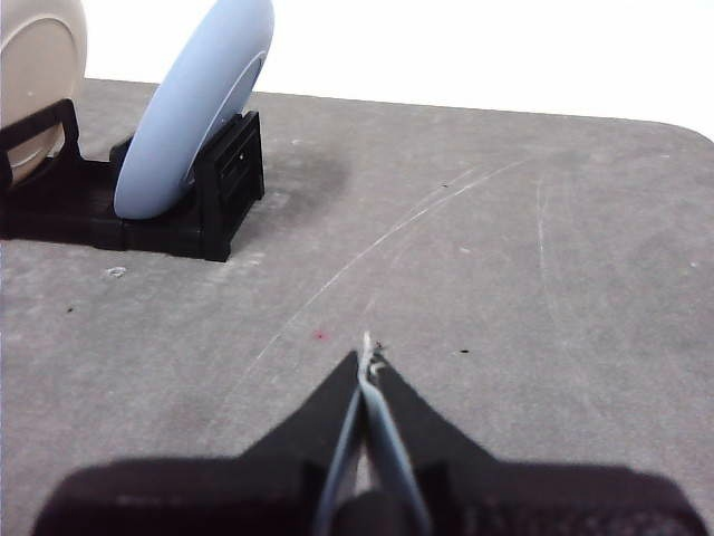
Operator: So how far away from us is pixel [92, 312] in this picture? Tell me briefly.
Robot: Looking through the camera, pixel [92, 312] is about 318 millimeters away.
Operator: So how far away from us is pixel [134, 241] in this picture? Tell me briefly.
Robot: Looking through the camera, pixel [134, 241] is about 376 millimeters away.
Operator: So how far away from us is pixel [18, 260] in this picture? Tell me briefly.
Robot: Looking through the camera, pixel [18, 260] is about 359 millimeters away.
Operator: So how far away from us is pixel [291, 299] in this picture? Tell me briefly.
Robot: Looking through the camera, pixel [291, 299] is about 342 millimeters away.
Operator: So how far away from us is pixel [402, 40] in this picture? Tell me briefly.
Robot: Looking through the camera, pixel [402, 40] is about 695 millimeters away.
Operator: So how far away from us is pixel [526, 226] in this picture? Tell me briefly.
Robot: Looking through the camera, pixel [526, 226] is about 447 millimeters away.
